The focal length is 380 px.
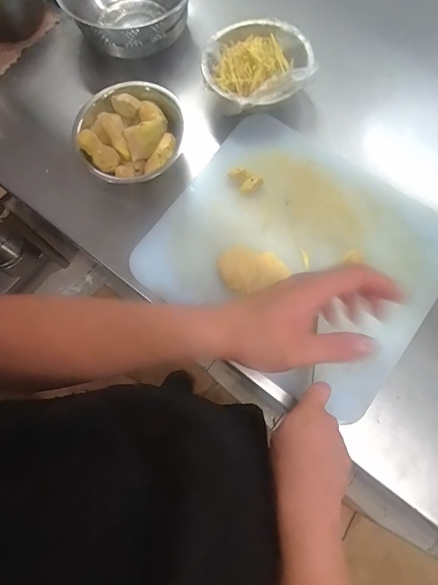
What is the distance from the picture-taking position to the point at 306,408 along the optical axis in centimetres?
42.6

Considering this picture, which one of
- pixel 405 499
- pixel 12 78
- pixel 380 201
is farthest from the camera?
pixel 12 78

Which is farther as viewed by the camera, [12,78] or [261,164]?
[12,78]

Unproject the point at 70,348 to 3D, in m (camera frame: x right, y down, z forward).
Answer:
(-0.132, 0.050, 0.337)

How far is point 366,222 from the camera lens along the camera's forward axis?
56.2 centimetres

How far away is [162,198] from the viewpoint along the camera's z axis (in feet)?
2.22

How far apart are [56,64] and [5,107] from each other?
0.398ft

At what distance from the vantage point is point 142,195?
671 mm

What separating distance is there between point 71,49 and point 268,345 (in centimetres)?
68.9

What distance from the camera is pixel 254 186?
57.9cm

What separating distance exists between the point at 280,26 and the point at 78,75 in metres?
0.36

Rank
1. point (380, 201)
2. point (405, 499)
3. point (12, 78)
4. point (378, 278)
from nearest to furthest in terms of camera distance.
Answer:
point (378, 278) < point (405, 499) < point (380, 201) < point (12, 78)

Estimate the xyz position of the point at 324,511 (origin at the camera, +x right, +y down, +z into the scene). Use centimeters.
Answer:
(9.6, 19.9, 34.6)

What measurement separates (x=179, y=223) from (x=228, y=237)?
0.256 ft

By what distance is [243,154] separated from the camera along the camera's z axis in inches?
22.71

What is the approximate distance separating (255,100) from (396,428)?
0.51m

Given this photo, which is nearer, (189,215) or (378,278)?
(378,278)

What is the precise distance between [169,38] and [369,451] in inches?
28.46

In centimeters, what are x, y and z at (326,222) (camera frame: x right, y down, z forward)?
(16.2, -10.6, 57.5)

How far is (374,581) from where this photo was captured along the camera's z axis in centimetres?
111.5

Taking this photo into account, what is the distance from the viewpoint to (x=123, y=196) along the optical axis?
26.33 inches

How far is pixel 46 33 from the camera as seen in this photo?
2.363ft

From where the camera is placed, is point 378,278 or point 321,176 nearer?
point 378,278
